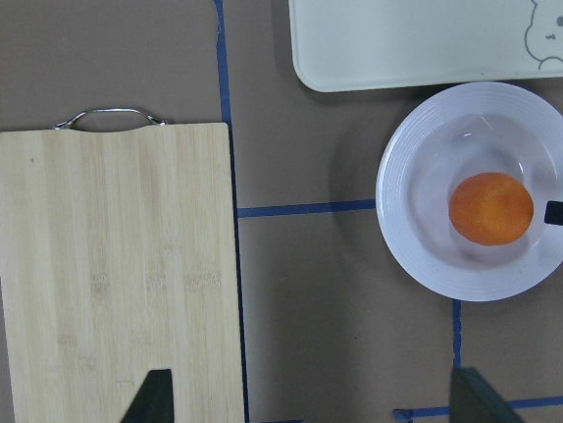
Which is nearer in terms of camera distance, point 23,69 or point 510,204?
point 510,204

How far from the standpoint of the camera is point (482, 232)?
43.8cm

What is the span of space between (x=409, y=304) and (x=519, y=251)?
0.420ft

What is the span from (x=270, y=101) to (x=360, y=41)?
11.2 centimetres

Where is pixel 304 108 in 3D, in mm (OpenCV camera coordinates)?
(24, -109, 482)

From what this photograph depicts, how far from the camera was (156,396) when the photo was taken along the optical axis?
0.419ft

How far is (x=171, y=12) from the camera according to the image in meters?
0.468

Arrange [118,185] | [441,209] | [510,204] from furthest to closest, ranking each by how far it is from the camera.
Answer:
[441,209] > [118,185] > [510,204]

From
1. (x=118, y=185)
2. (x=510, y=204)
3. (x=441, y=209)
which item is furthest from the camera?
(x=441, y=209)

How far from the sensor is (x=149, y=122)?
47.1cm

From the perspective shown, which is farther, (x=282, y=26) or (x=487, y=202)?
(x=282, y=26)

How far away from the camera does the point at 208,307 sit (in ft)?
1.566

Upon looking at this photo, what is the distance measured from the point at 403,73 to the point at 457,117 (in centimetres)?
7.3

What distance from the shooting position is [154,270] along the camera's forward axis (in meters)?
0.469

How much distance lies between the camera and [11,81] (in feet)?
1.514

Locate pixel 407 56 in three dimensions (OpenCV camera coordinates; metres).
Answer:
(0.132, -0.163, 0.483)

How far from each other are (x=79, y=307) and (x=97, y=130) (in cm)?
18.5

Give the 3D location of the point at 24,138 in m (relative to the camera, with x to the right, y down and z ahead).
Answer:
(-0.259, -0.073, 0.454)

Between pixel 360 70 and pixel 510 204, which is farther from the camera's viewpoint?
pixel 360 70

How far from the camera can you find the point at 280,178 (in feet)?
1.593

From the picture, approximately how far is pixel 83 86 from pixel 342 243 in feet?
1.041

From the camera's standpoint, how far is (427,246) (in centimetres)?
47.9

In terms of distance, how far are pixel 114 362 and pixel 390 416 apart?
1.019 feet
